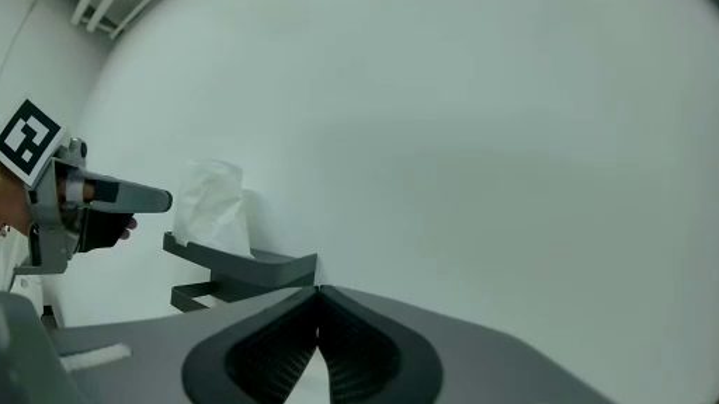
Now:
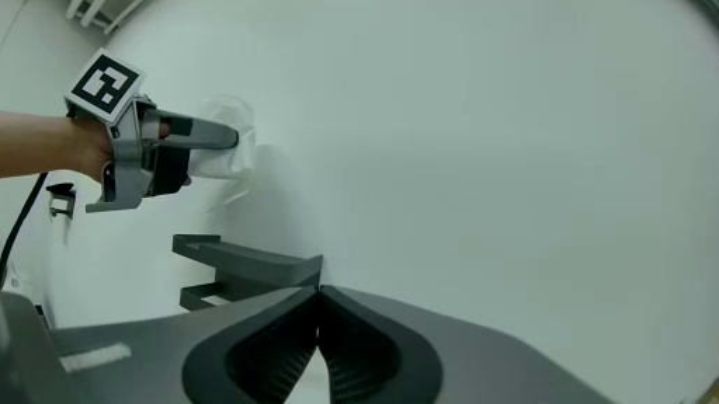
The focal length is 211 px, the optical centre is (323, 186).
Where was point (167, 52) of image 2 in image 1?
[169, 53]
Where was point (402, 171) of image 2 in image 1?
[402, 163]
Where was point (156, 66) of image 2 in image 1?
[159, 68]
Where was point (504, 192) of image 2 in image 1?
[517, 184]
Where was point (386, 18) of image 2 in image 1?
[384, 5]
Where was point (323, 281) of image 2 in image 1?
[319, 280]
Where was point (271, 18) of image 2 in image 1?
[268, 13]
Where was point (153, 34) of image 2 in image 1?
[157, 36]
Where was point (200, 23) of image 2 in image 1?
[200, 23]
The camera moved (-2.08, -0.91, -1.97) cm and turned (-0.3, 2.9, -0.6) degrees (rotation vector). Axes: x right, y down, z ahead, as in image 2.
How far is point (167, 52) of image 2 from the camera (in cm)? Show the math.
Match in image 1: (169, 53)
Lens distortion: too large to triangulate
Estimated depth ≈ 53.1 cm
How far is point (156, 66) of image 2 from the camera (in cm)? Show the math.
Match in image 1: (159, 68)
Lens distortion: too large to triangulate
Estimated depth ≈ 53.4 cm
